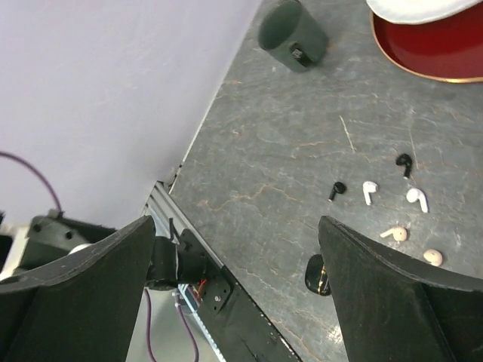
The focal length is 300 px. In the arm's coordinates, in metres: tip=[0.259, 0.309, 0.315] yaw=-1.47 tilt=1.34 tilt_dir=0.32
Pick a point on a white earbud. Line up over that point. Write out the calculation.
White earbud: pixel (415, 194)
Going straight down, the gripper lands at: (409, 265)
Error right in the picture ≈ 0.026 m
Error up in the picture ≈ 0.080 m
Picture right, in the arm's axes = (cos(yaw), sin(yaw)) = (cos(-1.47), sin(-1.47)) = (0.101, -0.995)
Picture up, in the arm's axes = (-sin(yaw), cos(yaw)) = (0.995, 0.101)
Move = error right × picture right + error up × picture up = 0.026 × (0.101, -0.995) + 0.080 × (0.995, 0.101) = (0.082, -0.018) m
New position = tip + move = (0.259, 0.309) + (0.082, -0.018) = (0.341, 0.291) m
Length of the move = √(0.082² + (-0.018)²) = 0.084 m
Lined up before the move (within 0.02 m)? 0.084 ≥ 0.02, so no
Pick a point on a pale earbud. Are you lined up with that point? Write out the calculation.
Pale earbud: pixel (370, 188)
Going straight down, the gripper lands at: (409, 265)
Error right in the picture ≈ -0.025 m
Error up in the picture ≈ 0.102 m
Picture right, in the arm's axes = (cos(yaw), sin(yaw)) = (cos(-1.47), sin(-1.47)) = (0.101, -0.995)
Picture up, in the arm's axes = (-sin(yaw), cos(yaw)) = (0.995, 0.101)
Move = error right × picture right + error up × picture up = -0.025 × (0.101, -0.995) + 0.102 × (0.995, 0.101) = (0.099, 0.035) m
New position = tip + move = (0.259, 0.309) + (0.099, 0.035) = (0.358, 0.344) m
Length of the move = √(0.099² + 0.035²) = 0.105 m
Lined up (within 0.02 m)? 0.105 ≥ 0.02, so no
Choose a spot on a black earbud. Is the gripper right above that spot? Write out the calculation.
Black earbud: pixel (403, 160)
Going straight down, the gripper lands at: (409, 265)
Error right in the picture ≈ 0.022 m, ignoring height (the point only appears left of the landing spot because of the viewpoint)
Error up in the picture ≈ 0.127 m
Picture right, in the arm's axes = (cos(yaw), sin(yaw)) = (cos(-1.47), sin(-1.47)) = (0.101, -0.995)
Picture up, in the arm's axes = (-sin(yaw), cos(yaw)) = (0.995, 0.101)
Move = error right × picture right + error up × picture up = 0.022 × (0.101, -0.995) + 0.127 × (0.995, 0.101) = (0.129, -0.009) m
New position = tip + move = (0.259, 0.309) + (0.129, -0.009) = (0.388, 0.300) m
Length of the move = √(0.129² + (-0.009)²) = 0.129 m
Lined up (within 0.02 m)? 0.129 ≥ 0.02, so no
